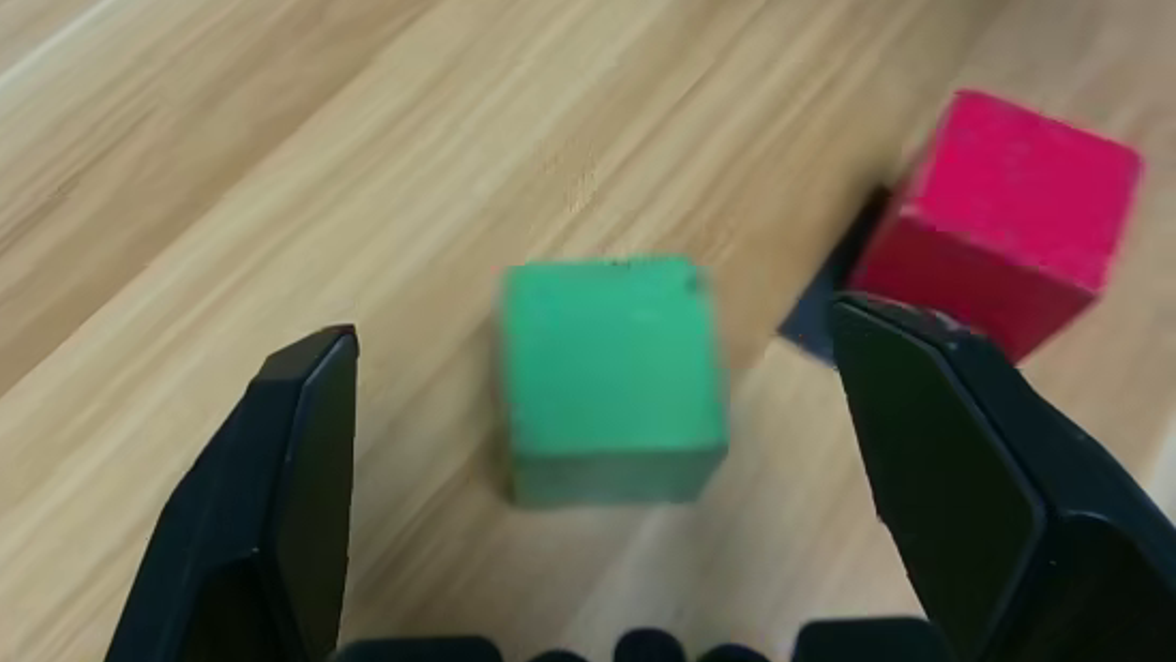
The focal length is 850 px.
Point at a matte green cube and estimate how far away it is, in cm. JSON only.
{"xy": [615, 384], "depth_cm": 16.5}
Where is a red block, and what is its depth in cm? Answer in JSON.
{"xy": [997, 236], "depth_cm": 17.4}
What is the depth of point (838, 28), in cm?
25.0
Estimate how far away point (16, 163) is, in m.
0.229
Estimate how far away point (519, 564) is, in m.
0.183
